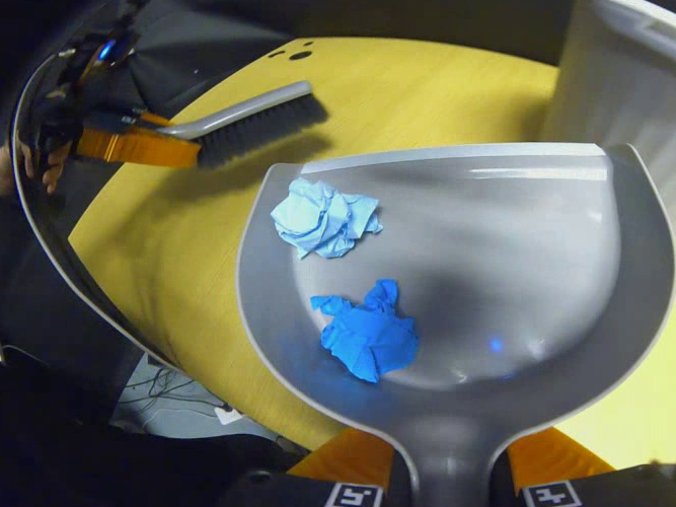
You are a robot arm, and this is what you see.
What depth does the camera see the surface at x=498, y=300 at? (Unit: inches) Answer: 5.4 inches
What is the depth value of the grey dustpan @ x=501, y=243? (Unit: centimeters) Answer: 14.4 centimeters
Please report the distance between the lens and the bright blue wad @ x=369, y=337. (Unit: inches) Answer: 5.8 inches
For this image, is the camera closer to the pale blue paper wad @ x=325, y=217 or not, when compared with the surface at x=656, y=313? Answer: no
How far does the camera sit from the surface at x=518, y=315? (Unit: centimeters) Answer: 13.0 centimeters
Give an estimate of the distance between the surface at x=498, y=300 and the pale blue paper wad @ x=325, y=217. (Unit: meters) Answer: 0.100 meters
